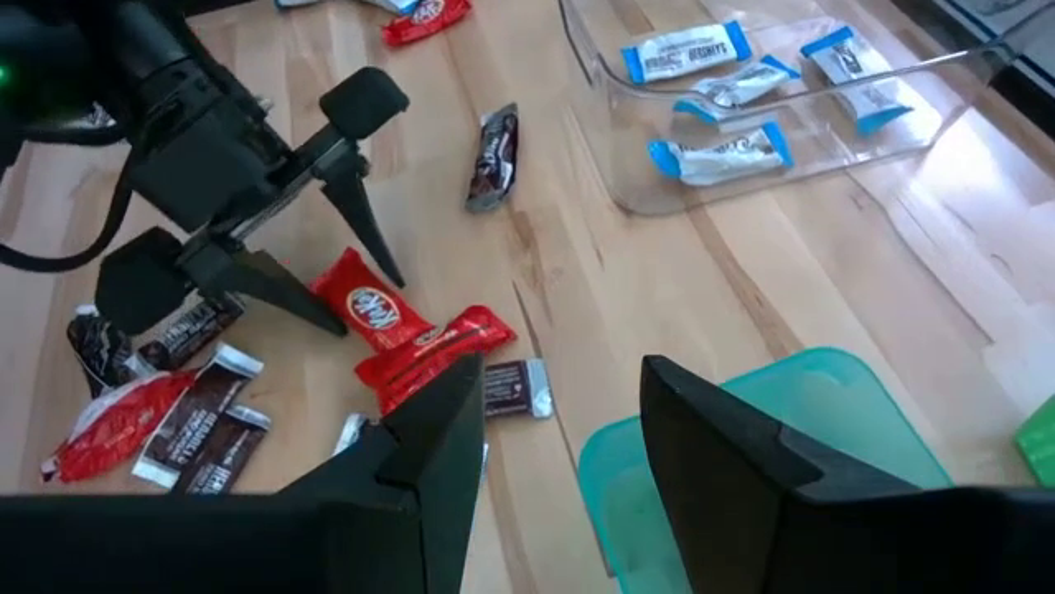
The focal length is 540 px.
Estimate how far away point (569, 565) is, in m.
0.25
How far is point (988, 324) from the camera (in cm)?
28.3
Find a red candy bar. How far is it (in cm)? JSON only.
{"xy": [398, 372], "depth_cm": 27.8}
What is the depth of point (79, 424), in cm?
28.1
